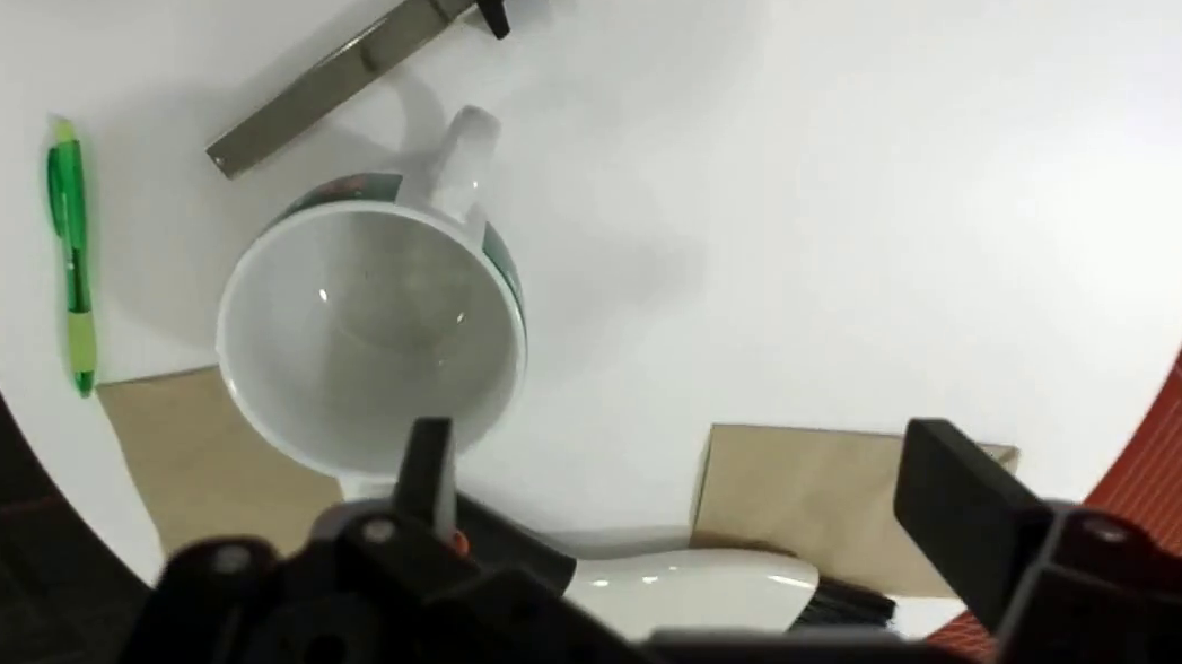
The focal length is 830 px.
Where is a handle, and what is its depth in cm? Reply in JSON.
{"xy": [469, 145], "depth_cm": 31.5}
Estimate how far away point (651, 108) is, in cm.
36.8
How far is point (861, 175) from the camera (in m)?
0.382
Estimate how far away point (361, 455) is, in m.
0.347
